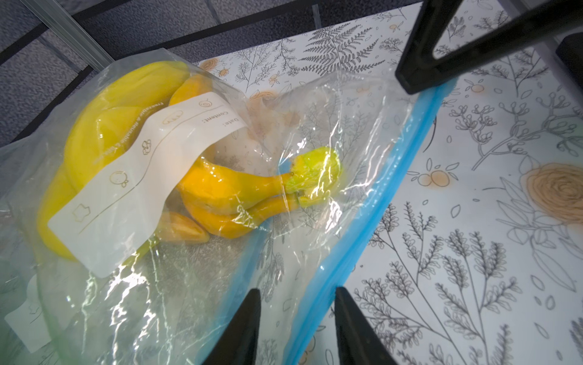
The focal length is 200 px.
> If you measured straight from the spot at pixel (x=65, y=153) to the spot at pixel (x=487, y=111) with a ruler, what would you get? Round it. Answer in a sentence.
Measured in 3D, the distance from the spot at pixel (x=65, y=153) to the spot at pixel (x=487, y=111) is 13 inches.
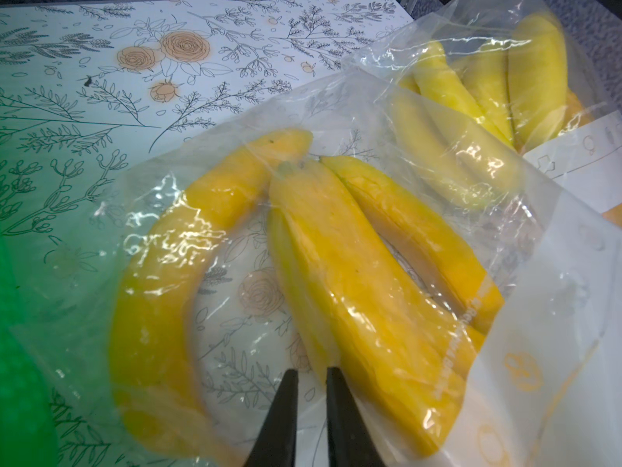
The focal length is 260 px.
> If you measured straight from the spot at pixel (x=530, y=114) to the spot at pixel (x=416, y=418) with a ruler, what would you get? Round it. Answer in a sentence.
Measured in 3D, the distance from the spot at pixel (x=530, y=114) to the spot at pixel (x=416, y=418) is 8 inches.
